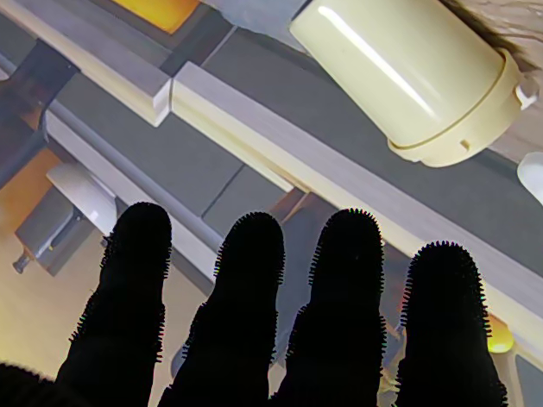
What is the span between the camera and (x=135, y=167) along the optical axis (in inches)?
23.34

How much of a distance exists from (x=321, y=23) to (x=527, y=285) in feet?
1.05

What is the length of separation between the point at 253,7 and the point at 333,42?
282 millimetres

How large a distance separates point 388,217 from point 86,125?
0.42m

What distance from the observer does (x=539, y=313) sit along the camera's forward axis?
45.8 centimetres

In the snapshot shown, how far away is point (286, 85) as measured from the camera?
22.94 inches

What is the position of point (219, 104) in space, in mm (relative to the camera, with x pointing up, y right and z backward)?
(126, -67, -594)

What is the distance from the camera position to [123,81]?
25.20 inches

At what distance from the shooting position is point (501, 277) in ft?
1.55

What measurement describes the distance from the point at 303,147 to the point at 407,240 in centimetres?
15.1

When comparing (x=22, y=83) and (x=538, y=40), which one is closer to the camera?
(x=538, y=40)

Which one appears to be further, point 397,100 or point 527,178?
point 397,100

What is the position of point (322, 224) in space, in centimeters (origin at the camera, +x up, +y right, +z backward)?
(-2.2, 5.1, -51.7)

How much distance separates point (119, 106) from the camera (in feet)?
2.06

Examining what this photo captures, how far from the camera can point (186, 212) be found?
556 millimetres

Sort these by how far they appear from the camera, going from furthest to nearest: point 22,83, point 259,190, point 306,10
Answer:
point 22,83
point 259,190
point 306,10

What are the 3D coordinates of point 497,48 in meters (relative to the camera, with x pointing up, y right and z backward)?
(0.096, 0.137, -0.312)

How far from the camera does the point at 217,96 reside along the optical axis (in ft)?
1.96

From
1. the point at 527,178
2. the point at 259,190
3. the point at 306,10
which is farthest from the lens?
the point at 259,190

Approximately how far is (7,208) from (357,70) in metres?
0.54

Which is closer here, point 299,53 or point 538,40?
point 538,40

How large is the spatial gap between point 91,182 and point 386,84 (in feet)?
1.42

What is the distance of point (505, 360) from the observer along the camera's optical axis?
0.45 metres
